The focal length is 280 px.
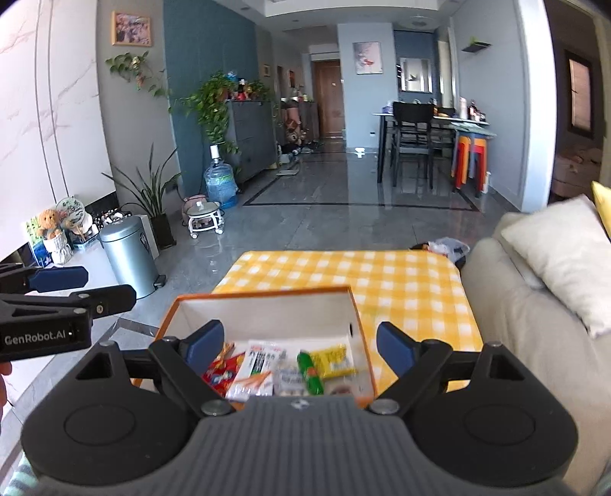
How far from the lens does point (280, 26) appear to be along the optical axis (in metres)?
3.609

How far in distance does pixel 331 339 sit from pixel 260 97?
3477 mm

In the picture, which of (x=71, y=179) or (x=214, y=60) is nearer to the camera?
(x=71, y=179)

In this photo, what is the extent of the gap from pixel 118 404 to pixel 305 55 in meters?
6.441

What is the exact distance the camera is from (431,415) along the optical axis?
0.051 meters

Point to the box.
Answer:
(267, 305)

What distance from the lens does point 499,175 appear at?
7.077ft

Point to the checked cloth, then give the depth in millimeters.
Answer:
[412, 282], 619 millimeters

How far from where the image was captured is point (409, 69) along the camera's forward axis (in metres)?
3.904

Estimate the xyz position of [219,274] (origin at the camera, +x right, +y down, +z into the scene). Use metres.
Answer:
(-0.447, 0.093, 1.520)

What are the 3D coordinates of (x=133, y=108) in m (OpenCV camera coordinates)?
(-1.226, -1.086, 1.608)

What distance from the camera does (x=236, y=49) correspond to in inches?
112.06

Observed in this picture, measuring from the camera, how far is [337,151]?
4.627 metres

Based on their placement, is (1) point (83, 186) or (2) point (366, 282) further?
(1) point (83, 186)

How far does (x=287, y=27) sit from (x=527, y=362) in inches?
207.21

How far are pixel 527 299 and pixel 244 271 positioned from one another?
731 millimetres

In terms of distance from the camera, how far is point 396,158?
2.672 meters

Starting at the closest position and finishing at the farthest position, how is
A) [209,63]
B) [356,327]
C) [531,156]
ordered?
[356,327]
[531,156]
[209,63]

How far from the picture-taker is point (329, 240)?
1809 mm
